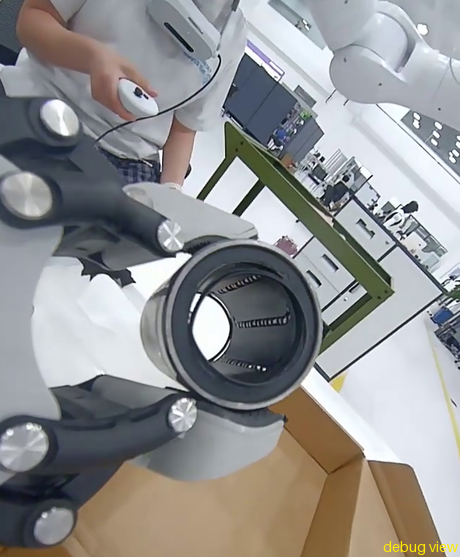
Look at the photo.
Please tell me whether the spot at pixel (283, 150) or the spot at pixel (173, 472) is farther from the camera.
spot at pixel (283, 150)
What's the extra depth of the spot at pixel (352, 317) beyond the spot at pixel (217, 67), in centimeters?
16
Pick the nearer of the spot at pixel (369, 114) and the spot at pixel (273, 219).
spot at pixel (273, 219)
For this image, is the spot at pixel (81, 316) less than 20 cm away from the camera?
No.
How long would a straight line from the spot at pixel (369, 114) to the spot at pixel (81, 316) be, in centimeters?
699
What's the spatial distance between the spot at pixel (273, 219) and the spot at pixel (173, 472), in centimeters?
430
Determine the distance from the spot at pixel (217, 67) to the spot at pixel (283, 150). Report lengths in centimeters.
546
